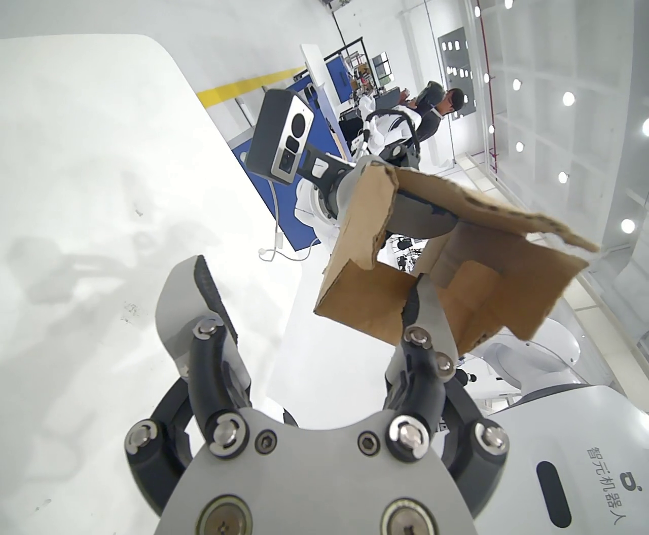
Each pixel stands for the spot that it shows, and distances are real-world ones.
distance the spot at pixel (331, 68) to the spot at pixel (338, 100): 12in
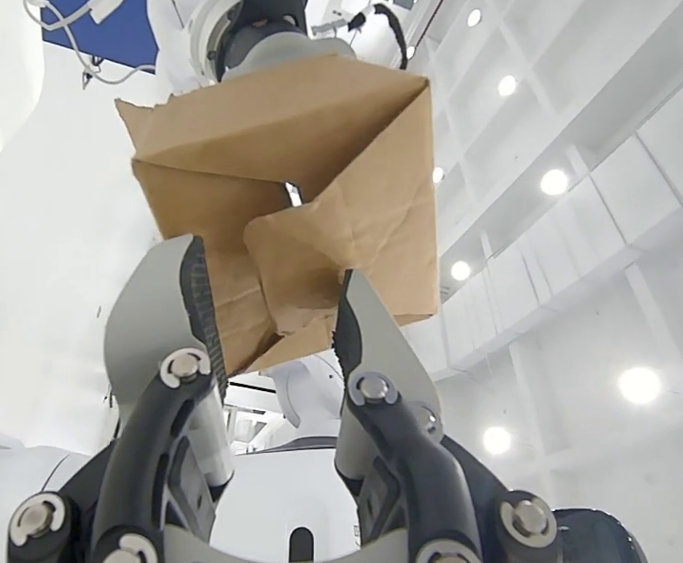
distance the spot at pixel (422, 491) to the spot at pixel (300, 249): 3in
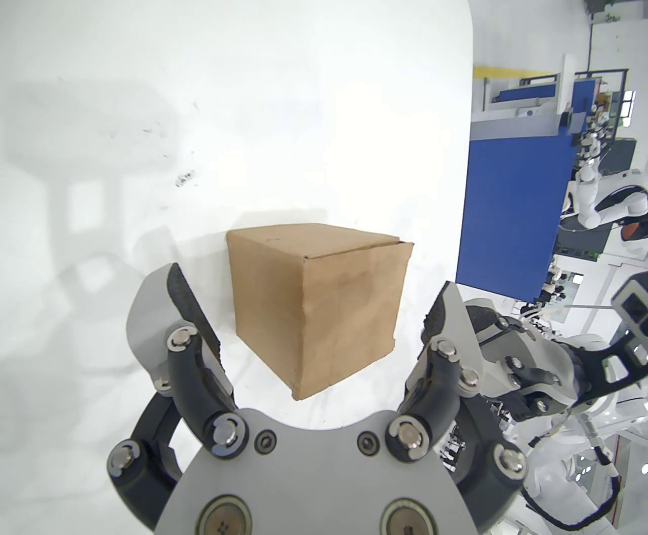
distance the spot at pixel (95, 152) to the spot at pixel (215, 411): 5in
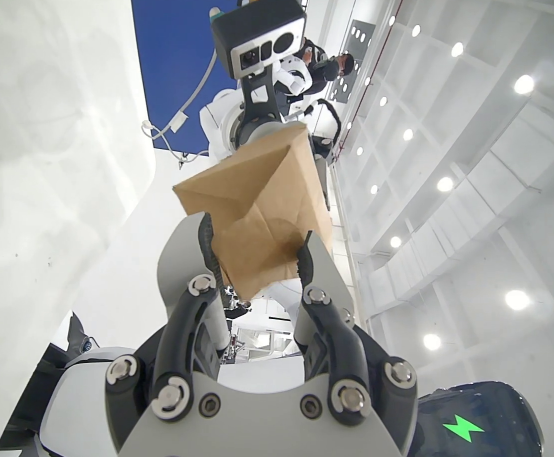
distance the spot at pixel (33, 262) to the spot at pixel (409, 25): 336in
